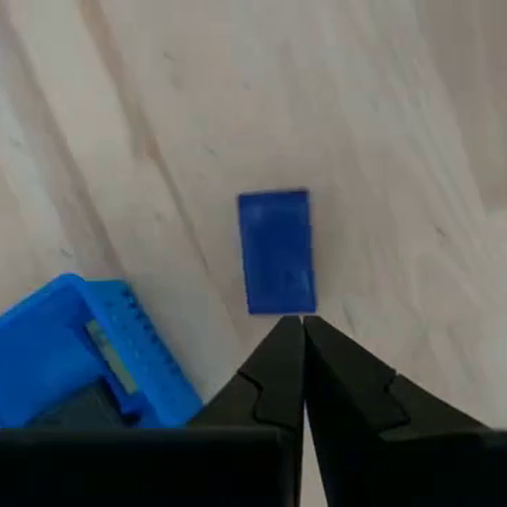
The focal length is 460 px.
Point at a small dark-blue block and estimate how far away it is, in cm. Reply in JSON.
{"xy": [273, 211], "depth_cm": 21.7}
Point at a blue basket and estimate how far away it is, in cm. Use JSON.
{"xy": [42, 352], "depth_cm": 26.9}
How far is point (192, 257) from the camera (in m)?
0.246
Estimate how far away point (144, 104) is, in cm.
23.7
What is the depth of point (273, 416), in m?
0.060
